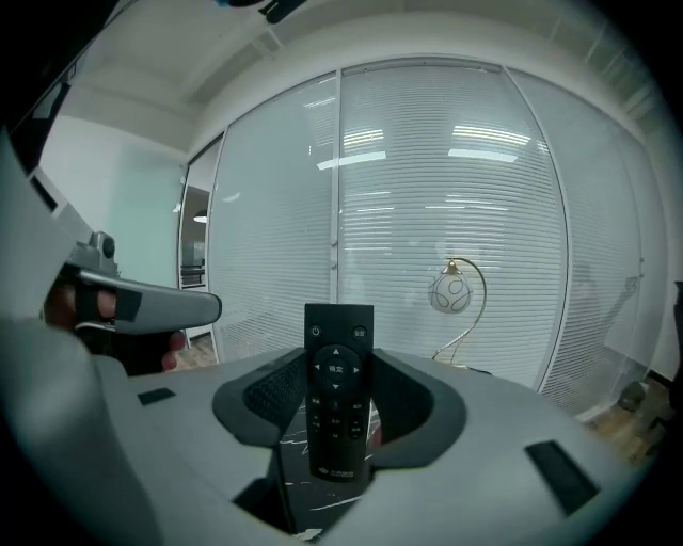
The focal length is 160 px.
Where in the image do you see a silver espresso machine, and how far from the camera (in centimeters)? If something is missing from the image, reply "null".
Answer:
null
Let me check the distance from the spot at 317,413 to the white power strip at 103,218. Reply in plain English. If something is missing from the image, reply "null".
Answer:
null
